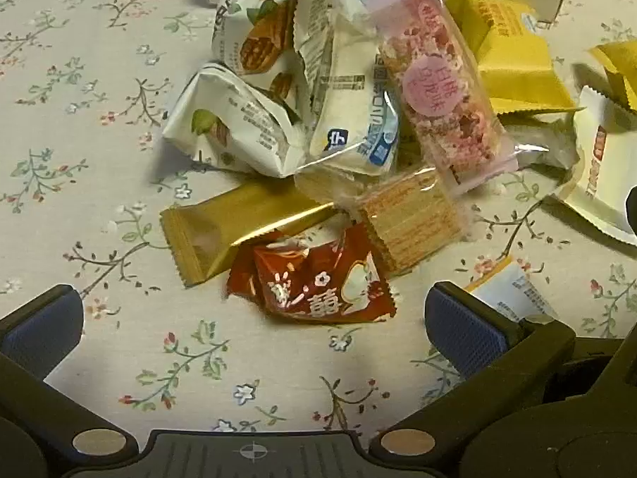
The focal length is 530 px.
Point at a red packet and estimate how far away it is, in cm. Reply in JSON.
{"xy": [315, 285], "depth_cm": 20.1}
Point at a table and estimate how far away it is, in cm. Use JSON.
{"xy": [8, 70], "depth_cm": 35.4}
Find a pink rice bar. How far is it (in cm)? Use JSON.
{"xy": [448, 78], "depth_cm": 22.0}
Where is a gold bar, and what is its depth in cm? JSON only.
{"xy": [234, 229], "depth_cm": 24.7}
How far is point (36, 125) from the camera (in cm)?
31.7
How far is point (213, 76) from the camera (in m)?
0.247
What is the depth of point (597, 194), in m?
0.224
